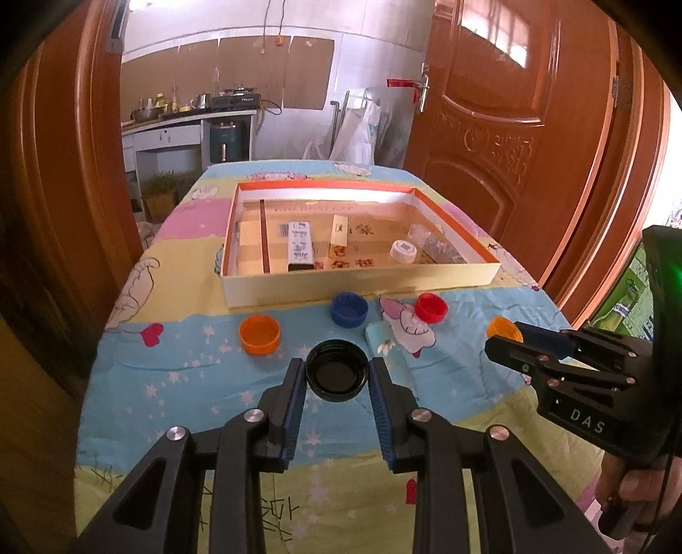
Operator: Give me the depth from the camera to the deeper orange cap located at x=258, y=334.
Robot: Roughly 7.3 in.
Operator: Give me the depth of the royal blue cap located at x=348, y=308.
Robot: Roughly 8.6 in.
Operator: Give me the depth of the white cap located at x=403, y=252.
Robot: Roughly 11.2 in.
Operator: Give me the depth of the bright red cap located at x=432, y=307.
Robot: Roughly 9.3 in.
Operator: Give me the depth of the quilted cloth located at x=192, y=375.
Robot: Roughly 6.1 in.
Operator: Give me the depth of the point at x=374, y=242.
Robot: Roughly 12.1 in.
